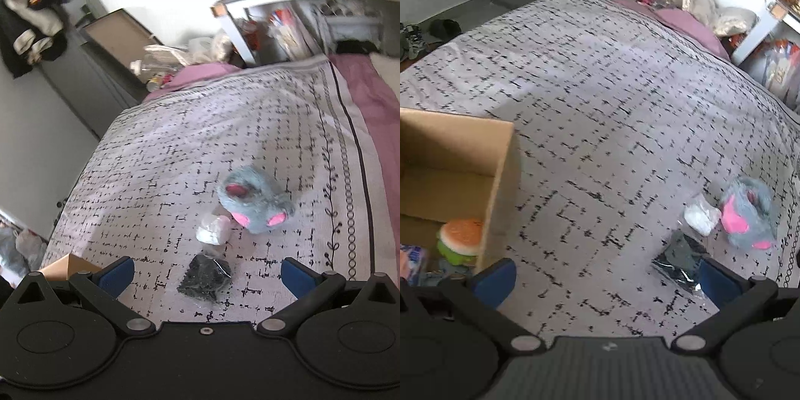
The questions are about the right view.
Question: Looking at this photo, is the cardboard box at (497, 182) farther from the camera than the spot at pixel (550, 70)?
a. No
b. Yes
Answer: a. No

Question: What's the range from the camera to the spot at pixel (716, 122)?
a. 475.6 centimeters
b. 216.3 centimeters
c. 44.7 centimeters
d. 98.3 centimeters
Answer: c. 44.7 centimeters

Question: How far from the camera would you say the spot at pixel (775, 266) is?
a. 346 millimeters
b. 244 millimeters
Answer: a. 346 millimeters

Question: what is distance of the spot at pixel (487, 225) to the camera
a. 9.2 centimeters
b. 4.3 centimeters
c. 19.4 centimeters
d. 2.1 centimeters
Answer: c. 19.4 centimeters

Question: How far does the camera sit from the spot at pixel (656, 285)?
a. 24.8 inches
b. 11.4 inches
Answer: b. 11.4 inches

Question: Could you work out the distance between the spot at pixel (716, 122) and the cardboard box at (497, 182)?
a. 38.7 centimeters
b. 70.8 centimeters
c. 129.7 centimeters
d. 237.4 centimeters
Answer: a. 38.7 centimeters

